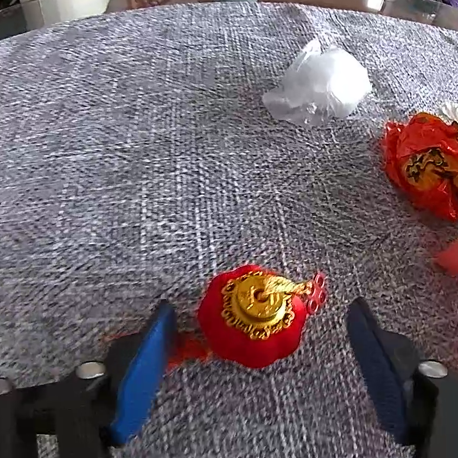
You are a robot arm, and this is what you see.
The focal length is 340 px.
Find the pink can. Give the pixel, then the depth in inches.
I can't see the pink can here.

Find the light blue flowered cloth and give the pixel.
The camera can't see the light blue flowered cloth from here.

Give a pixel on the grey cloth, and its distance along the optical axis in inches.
47,175, 5.9 inches

